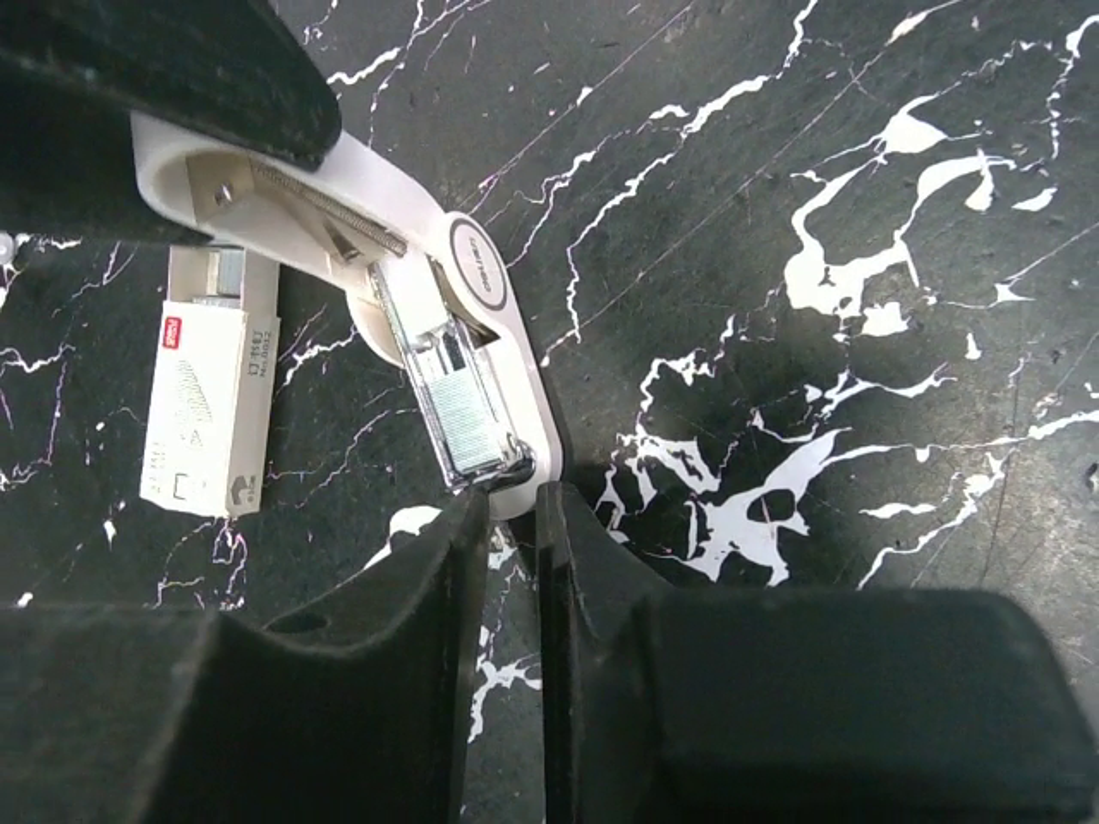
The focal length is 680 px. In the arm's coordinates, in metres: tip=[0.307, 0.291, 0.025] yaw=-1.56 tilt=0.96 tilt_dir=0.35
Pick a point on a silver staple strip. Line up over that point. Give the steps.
Silver staple strip: pixel (464, 409)
Spot straight below the gripper: (514, 494)
Gap right in the image ≈ -0.007 m
Gap up in the image ≈ 0.018 m
Image right, in the arm's axes = (cos(yaw), sin(yaw)) = (cos(-1.56), sin(-1.56)) = (0.011, -1.000)
Image up, in the arm's axes = (-sin(yaw), cos(yaw)) = (1.000, 0.011)
Move = gap right × image right + gap up × image up = -0.007 × (0.011, -1.000) + 0.018 × (1.000, 0.011) = (0.018, 0.007) m
Goal = tip + move = (0.307, 0.291) + (0.018, 0.007) = (0.325, 0.298) m
Length of the move = √(0.018² + 0.007²) = 0.019 m
Lined up to begin with (within 0.02 m)? 0.019 < 0.02, so yes
